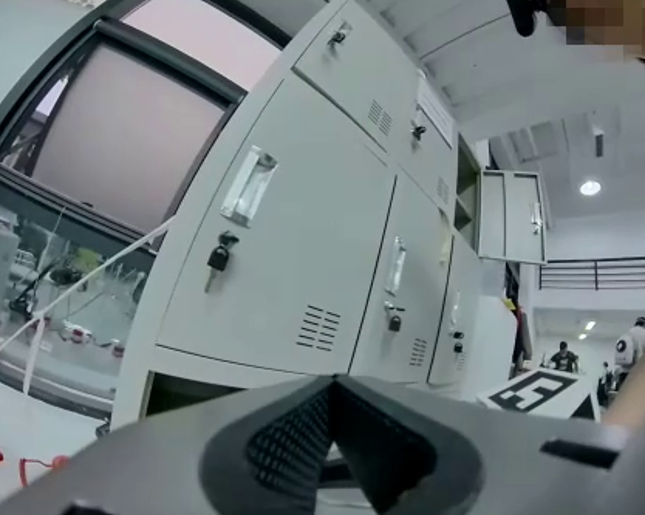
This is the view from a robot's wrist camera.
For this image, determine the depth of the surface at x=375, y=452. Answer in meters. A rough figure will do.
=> 0.07 meters.
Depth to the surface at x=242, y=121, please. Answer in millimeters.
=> 283 millimeters.
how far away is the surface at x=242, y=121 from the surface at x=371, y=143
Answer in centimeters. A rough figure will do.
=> 26 centimeters.
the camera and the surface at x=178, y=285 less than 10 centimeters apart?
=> No.
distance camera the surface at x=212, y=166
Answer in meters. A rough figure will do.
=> 0.26 meters.
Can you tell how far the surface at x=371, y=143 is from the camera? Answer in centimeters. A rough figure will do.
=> 43 centimeters.
